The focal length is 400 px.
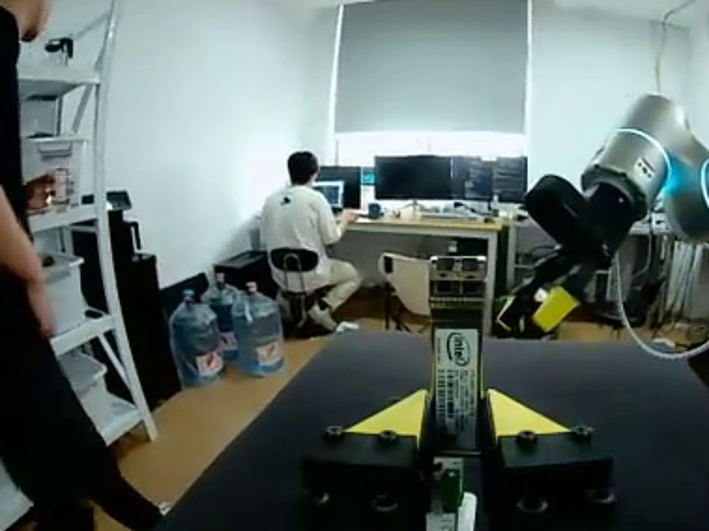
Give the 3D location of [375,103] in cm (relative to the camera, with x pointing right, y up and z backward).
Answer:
(12.7, 135.7, -313.5)

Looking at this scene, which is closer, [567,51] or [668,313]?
[668,313]

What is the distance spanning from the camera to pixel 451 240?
2719mm

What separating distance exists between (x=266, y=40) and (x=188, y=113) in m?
1.01

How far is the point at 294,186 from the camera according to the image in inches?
98.42

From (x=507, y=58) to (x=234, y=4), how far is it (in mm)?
2143

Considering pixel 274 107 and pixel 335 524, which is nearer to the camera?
pixel 335 524

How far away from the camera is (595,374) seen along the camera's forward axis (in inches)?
21.61

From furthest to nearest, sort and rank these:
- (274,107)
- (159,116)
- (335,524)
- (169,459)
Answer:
(274,107), (159,116), (169,459), (335,524)

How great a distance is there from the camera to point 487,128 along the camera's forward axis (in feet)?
9.21

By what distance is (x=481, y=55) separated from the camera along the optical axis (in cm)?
266.9

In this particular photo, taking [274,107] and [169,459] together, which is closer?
[169,459]

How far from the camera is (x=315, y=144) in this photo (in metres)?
3.46

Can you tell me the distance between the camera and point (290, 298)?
2455 mm

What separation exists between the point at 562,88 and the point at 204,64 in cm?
262.4

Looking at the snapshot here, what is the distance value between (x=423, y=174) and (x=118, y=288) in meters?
2.27

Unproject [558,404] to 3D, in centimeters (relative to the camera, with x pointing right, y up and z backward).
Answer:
(28.4, -21.0, -49.1)

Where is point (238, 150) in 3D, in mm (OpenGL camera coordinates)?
(-891, 819, -2753)

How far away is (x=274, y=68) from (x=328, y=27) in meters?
0.73

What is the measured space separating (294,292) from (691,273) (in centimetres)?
246.1

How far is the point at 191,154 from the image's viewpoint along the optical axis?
7.699 ft

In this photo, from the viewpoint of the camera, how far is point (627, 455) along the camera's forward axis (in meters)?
0.36

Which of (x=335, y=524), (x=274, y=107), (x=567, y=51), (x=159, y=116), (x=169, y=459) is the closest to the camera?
(x=335, y=524)
